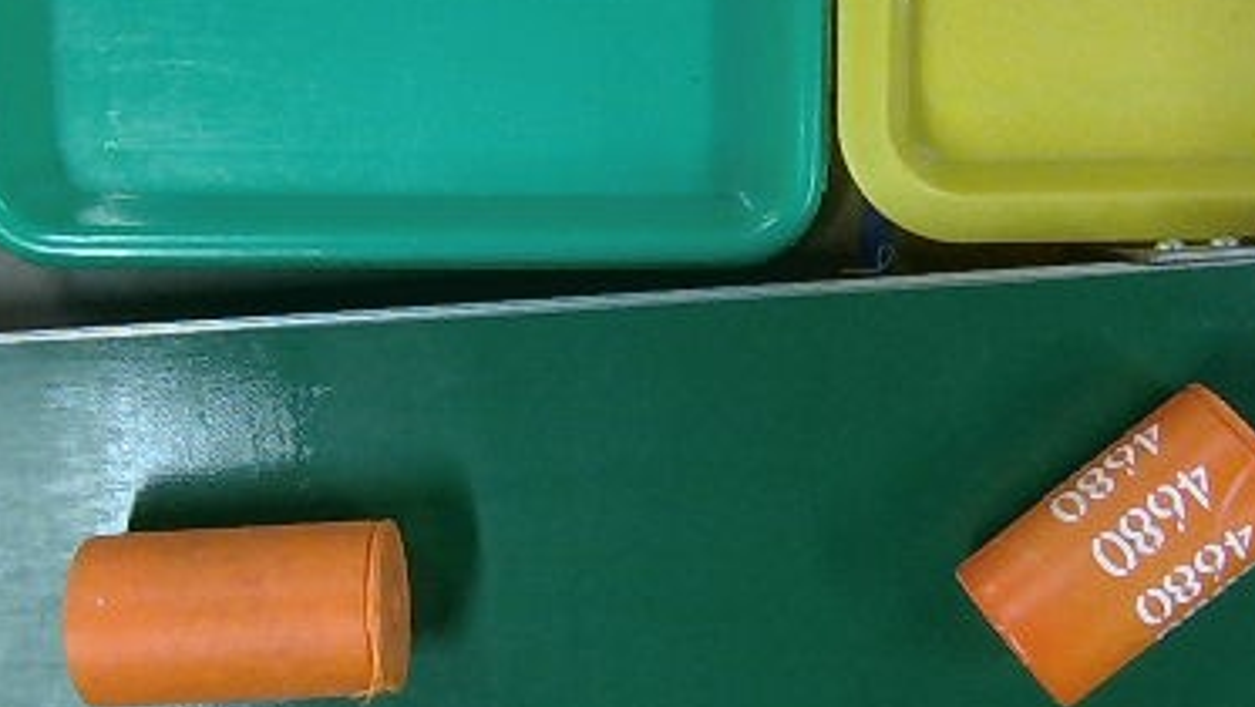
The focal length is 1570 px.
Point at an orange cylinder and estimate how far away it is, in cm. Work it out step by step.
Location: (1172, 516)
Endpoints: (1080, 472), (1193, 615)
Size in pixels = √((1193 − 1080)² + (615 − 472)²) = 182 px
Real size ≈ 4.6 cm
Distance = focal length × real size ÷ size in pixels = 1570 × 4.6 ÷ 182 = 39.7 cm
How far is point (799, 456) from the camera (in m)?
0.42
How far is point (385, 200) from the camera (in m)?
0.47
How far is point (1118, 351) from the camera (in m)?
0.42
